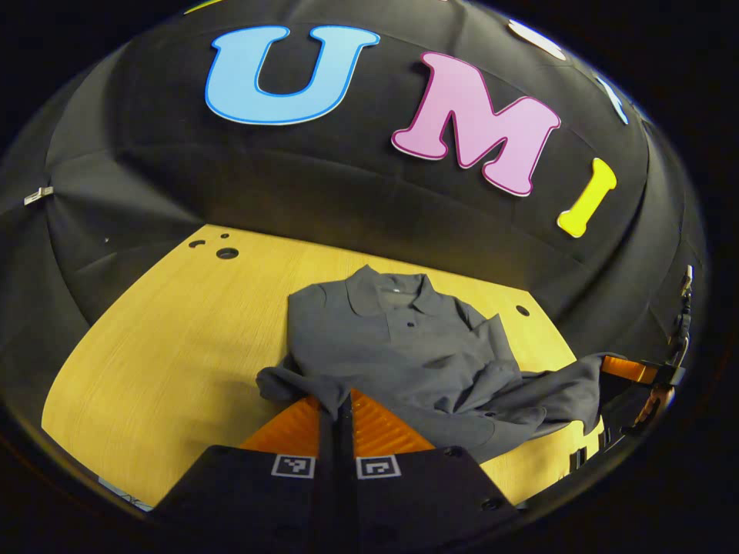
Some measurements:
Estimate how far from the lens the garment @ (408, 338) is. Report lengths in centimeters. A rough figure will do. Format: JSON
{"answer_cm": 40}
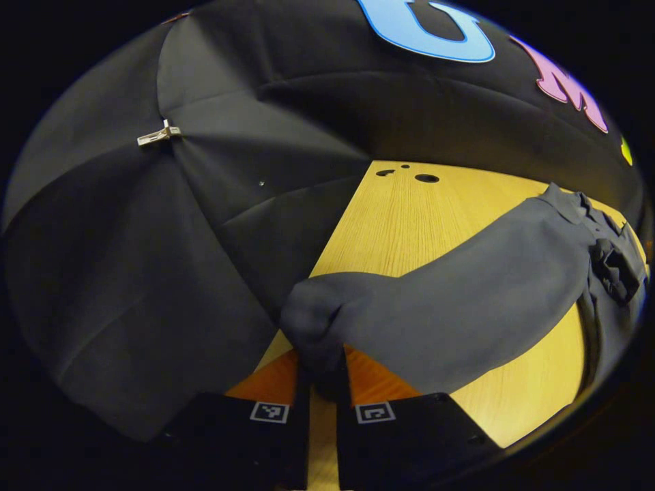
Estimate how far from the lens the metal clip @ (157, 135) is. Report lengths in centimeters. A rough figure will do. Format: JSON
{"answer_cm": 29}
